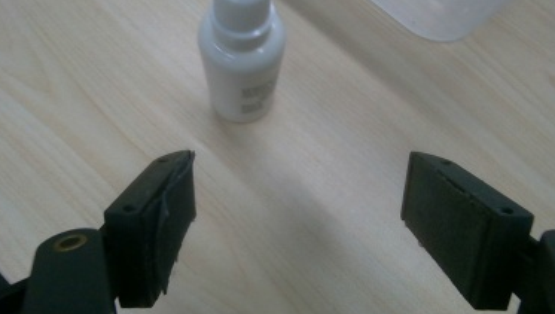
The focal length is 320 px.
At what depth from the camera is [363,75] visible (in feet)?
0.55

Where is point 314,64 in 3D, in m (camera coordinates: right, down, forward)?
(0.019, -0.048, 0.167)

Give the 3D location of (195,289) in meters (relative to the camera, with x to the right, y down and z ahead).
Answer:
(-0.035, 0.056, 0.137)

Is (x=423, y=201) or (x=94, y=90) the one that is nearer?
(x=423, y=201)

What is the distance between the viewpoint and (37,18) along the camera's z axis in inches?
6.17

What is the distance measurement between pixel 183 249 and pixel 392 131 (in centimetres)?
11.4

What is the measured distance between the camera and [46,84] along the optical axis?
0.15 metres

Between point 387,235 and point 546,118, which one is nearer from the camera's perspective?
point 387,235

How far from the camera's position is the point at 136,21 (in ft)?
0.53

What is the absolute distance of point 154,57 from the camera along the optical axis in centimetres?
15.9

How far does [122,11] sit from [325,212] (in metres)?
0.14

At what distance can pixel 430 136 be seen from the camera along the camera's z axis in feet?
0.54

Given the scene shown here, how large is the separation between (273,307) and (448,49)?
0.16 meters

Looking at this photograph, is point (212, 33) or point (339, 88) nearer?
point (212, 33)

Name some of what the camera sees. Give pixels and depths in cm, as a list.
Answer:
- small bottle (241, 46): 10.1 cm

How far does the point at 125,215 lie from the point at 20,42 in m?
0.15

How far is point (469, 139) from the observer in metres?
0.17

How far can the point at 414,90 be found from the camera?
170 mm
